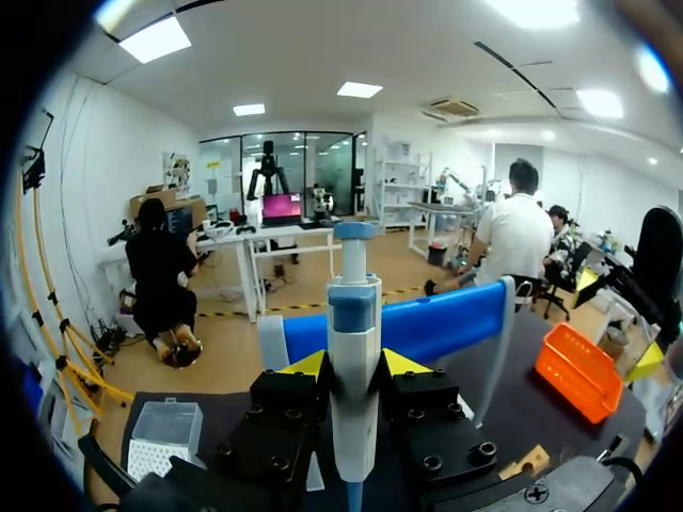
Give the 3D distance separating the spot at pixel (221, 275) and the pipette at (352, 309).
That's roughly 299 cm.
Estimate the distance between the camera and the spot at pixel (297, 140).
I'd estimate 484 cm.
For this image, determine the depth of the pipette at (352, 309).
I'd say 9 cm.
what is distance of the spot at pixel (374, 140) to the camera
The camera is 415 cm from the spot at pixel (374, 140).
